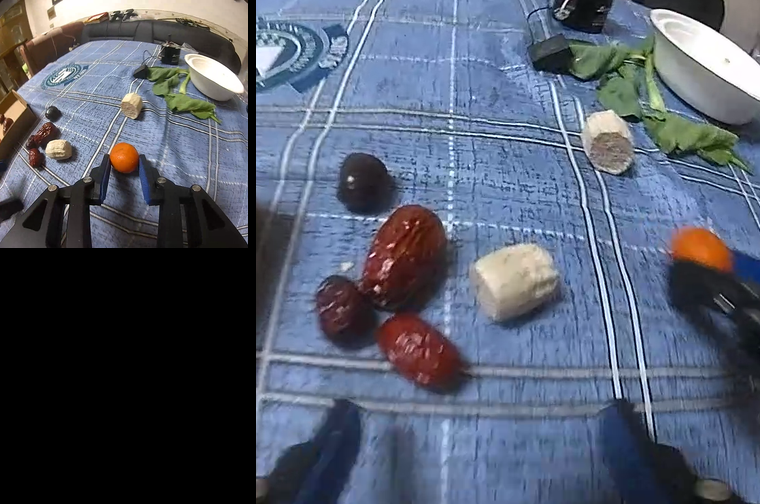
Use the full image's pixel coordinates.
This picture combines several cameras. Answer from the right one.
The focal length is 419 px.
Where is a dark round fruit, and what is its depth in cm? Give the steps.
Pixel: (364, 180)
Edges: (361, 215), (370, 153)
Size in the image = sqrt((370 - 361)^2 + (215 - 153)^2) = 63 px
Actual size: about 2.8 cm
Depth = focal length * actual size / size in the image = 419 * 2.8 / 63 = 18.6 cm
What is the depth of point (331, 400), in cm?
14.0
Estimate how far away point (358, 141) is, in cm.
20.5
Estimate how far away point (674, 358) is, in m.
0.177
